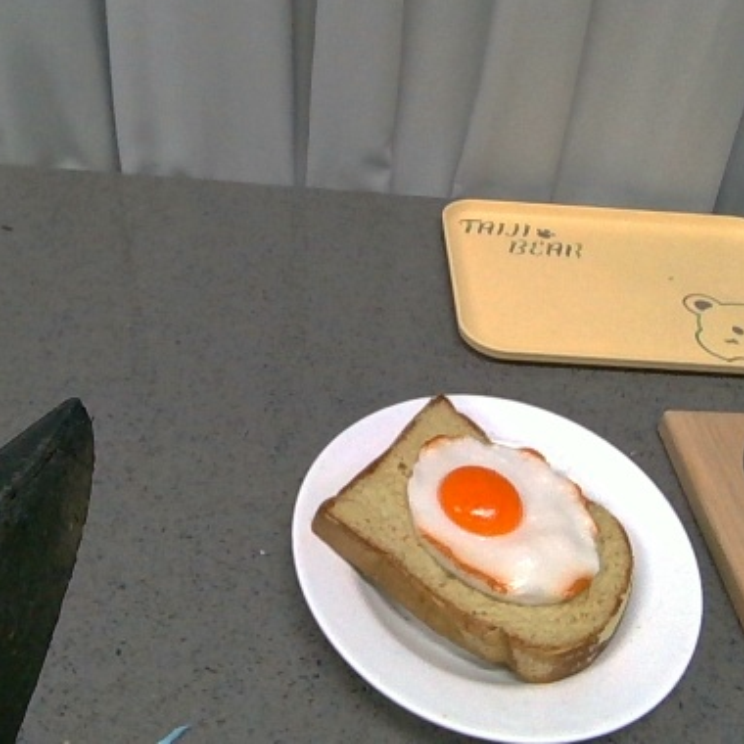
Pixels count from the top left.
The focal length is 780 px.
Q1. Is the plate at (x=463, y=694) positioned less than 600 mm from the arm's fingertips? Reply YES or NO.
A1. YES.

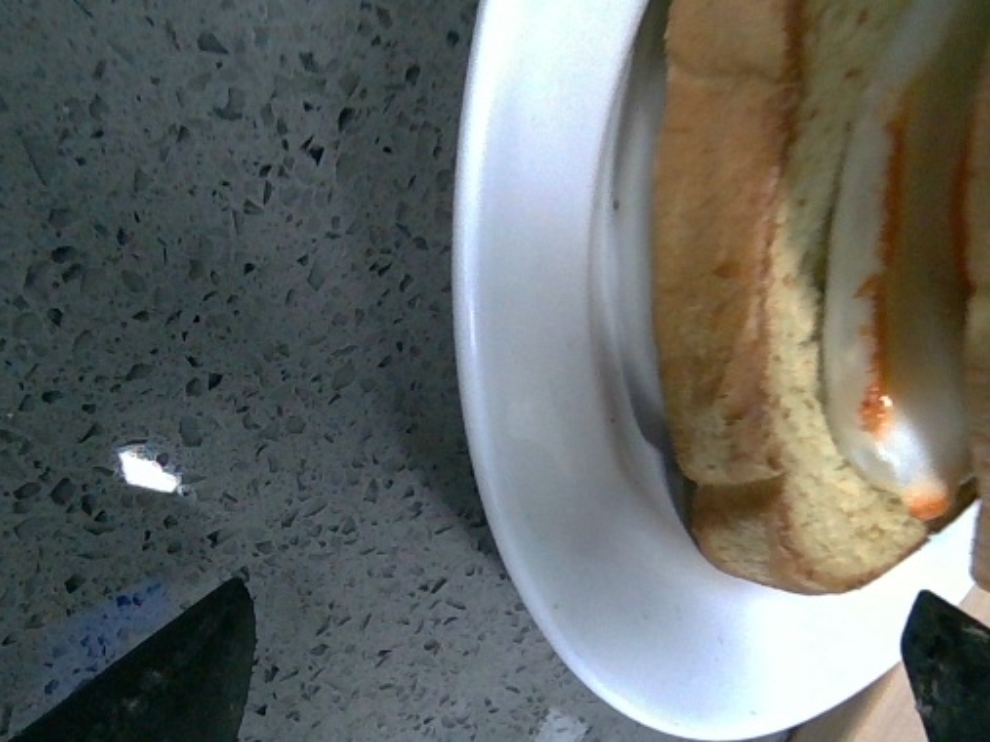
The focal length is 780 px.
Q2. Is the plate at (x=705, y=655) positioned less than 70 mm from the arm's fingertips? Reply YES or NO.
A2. YES.

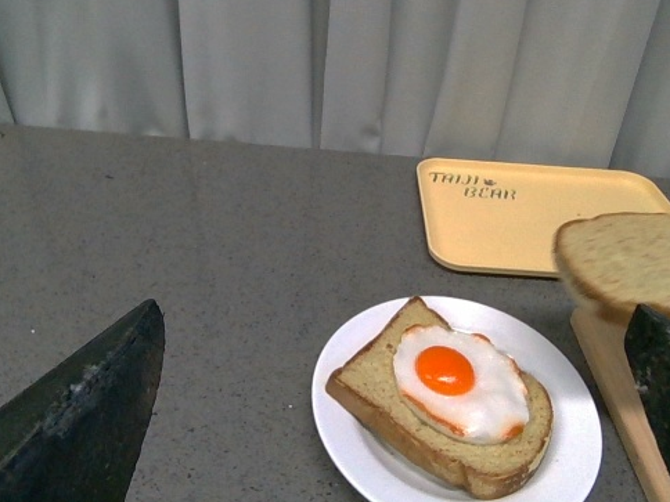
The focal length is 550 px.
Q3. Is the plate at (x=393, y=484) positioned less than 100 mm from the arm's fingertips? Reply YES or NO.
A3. NO.

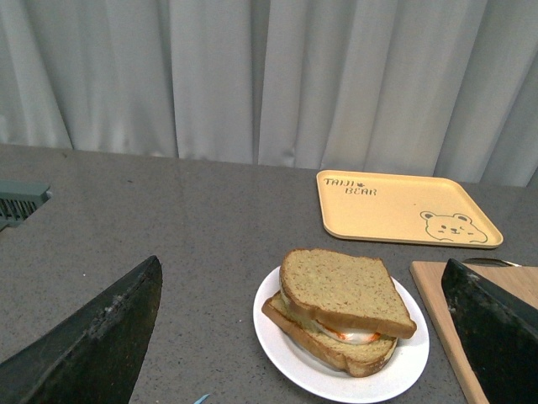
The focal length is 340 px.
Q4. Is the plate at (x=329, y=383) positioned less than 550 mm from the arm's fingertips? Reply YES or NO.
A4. YES.

